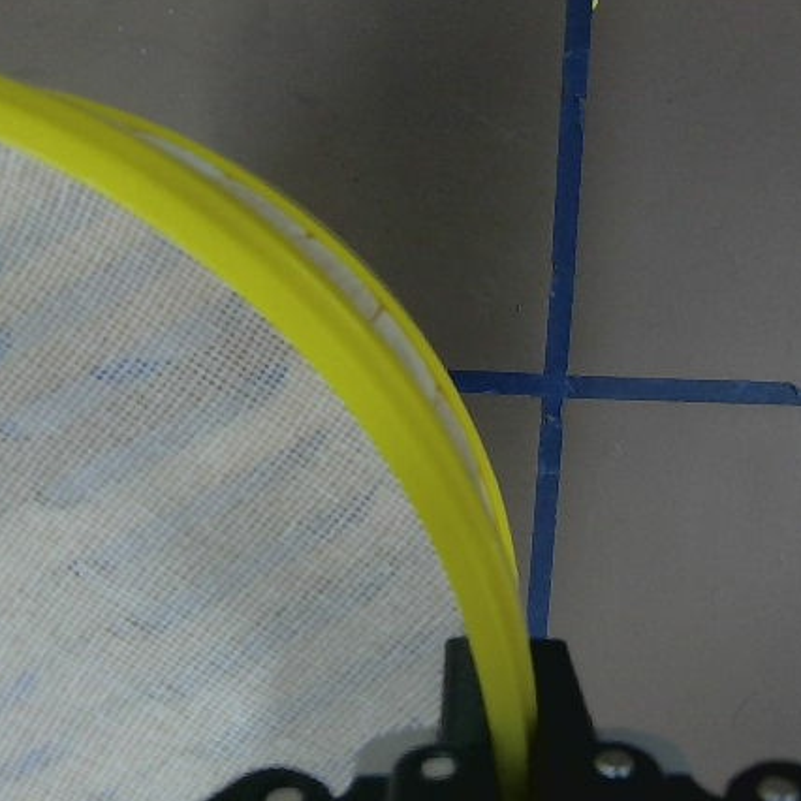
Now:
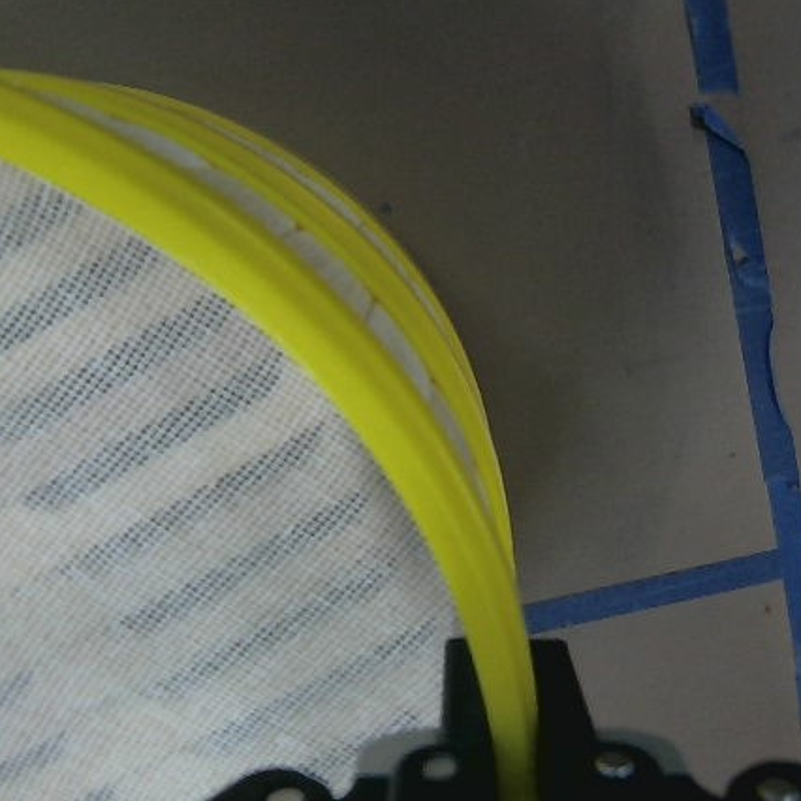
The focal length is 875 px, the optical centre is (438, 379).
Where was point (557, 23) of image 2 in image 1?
out of view
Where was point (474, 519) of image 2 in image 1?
moved
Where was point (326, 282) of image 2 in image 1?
moved
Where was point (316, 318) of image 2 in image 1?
moved
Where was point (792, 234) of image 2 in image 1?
hidden
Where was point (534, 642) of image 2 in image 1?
on the gripper
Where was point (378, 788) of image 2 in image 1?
on the gripper
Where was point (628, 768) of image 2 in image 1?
on the gripper
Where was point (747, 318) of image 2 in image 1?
out of view
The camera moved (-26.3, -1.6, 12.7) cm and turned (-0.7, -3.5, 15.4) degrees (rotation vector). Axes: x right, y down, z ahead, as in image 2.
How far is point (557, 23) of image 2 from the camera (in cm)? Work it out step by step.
Match in image 1: out of view, so can't triangulate
Depth ≈ 21.9 cm
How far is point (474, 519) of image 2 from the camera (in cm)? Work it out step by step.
Match in image 1: it moved, so can't triangulate
Depth ≈ 11.9 cm
